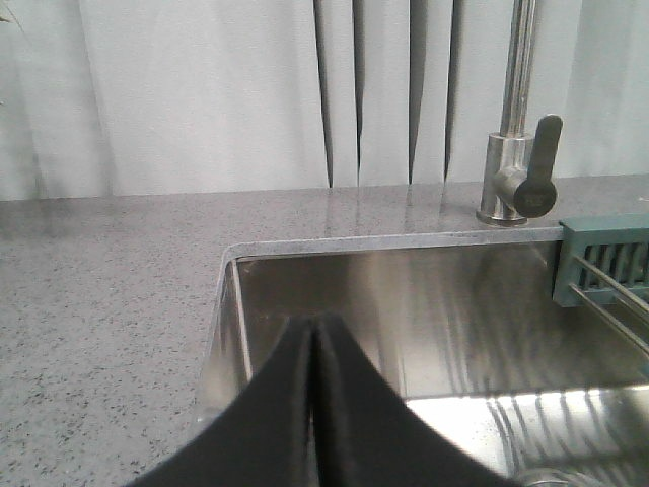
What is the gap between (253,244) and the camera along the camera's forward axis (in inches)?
18.91

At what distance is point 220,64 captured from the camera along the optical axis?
2.028ft

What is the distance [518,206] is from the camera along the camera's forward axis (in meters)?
0.483

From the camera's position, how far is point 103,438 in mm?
263

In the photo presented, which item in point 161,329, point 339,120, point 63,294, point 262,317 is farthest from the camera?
point 339,120

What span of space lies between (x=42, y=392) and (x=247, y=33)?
460 mm

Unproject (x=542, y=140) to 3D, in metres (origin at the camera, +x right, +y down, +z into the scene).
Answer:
(0.209, -0.072, 0.455)

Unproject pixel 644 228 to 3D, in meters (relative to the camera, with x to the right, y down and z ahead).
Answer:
(0.328, 0.009, 0.494)

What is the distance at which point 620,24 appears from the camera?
63.7cm

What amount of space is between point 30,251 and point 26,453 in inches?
11.35

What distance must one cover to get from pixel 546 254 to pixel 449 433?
21.0cm

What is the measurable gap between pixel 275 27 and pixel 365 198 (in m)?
0.236

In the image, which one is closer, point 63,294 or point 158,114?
point 63,294

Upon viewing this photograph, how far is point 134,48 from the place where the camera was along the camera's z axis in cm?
59.5

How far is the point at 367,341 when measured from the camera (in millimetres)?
523

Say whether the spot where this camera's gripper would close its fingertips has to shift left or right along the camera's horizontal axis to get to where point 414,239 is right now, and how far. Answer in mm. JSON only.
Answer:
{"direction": "right", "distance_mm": 102}

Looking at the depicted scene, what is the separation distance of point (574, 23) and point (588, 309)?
349 millimetres

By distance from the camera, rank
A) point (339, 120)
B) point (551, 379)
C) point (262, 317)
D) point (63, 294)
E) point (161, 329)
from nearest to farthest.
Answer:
point (161, 329) → point (63, 294) → point (262, 317) → point (551, 379) → point (339, 120)

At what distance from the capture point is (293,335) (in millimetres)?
102

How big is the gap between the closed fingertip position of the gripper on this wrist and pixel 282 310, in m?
0.378

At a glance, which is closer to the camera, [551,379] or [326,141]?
[551,379]

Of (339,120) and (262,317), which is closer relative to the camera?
(262,317)

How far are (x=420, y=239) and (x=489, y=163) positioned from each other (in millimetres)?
119

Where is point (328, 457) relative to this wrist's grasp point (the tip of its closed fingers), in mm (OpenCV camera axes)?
(2, 7, -42)

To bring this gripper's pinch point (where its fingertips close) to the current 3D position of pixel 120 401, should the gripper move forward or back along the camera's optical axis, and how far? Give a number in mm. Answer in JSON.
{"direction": "forward", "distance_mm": 168}

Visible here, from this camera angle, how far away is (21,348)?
0.341 meters

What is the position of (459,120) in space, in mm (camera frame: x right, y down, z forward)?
(193, -130, 649)
